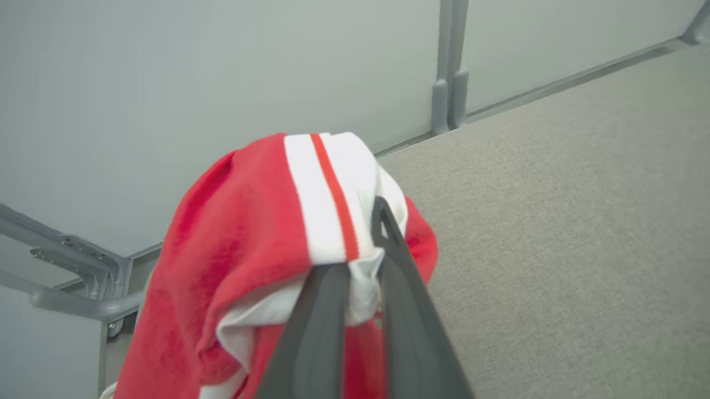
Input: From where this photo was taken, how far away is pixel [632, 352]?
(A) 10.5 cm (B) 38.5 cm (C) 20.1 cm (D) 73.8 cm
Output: C
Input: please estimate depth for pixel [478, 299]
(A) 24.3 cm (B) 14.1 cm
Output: A
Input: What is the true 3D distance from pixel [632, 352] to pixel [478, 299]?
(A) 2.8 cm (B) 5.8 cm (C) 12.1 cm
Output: C
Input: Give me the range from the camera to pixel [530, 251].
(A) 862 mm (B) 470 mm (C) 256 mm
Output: C
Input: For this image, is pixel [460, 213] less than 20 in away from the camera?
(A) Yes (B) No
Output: A
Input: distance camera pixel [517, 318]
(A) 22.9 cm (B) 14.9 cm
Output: A
